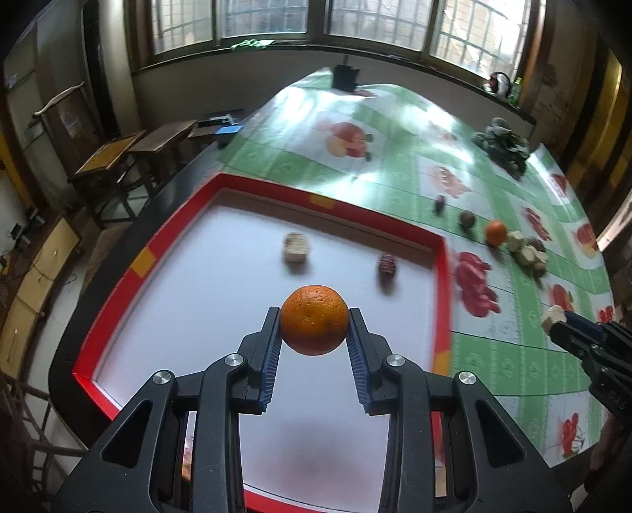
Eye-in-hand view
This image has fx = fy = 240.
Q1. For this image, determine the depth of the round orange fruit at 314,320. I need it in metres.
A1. around 0.101 m

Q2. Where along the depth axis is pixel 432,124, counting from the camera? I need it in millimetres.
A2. around 461 mm

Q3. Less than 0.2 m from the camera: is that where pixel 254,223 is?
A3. no

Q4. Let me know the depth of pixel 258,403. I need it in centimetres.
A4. around 6.6 cm

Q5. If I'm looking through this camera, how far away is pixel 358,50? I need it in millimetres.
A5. around 921 mm

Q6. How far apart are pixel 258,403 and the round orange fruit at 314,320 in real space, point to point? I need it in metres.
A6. around 0.044 m

